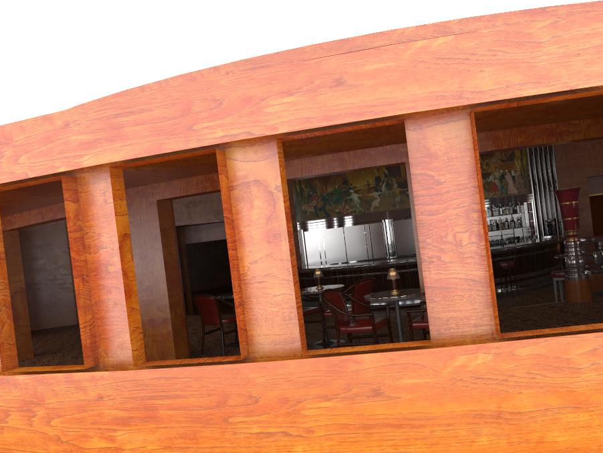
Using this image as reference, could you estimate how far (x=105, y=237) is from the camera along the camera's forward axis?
450 centimetres

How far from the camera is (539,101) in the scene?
376 centimetres

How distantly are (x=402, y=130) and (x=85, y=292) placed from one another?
3.05 metres

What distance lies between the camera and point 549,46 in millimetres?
3586

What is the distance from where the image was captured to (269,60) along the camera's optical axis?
6.79m

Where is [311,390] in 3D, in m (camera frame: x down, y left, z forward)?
(1.06, -0.07, 3.84)

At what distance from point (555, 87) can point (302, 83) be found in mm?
1543

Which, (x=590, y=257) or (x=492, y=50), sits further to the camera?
(x=590, y=257)

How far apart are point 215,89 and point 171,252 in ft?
12.5

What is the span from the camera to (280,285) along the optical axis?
410 centimetres

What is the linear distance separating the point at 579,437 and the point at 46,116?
4.19 m

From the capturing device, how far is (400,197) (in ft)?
51.8

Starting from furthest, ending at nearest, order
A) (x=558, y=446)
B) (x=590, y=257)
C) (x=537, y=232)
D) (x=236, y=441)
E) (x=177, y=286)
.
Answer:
(x=537, y=232), (x=590, y=257), (x=177, y=286), (x=236, y=441), (x=558, y=446)

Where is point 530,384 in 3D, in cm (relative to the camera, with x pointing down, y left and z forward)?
(96, -139, 359)

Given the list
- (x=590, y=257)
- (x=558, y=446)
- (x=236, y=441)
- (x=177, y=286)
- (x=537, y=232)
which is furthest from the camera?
(x=537, y=232)

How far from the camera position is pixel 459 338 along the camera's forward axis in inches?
152

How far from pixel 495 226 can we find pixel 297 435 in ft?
42.6

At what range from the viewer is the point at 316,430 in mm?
3833

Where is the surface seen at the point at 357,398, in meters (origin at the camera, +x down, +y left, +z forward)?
(1.09, -0.36, 3.77)

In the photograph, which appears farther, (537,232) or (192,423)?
(537,232)

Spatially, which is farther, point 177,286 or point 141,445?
point 177,286

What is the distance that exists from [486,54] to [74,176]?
10.1 feet

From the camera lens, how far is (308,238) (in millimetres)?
16011
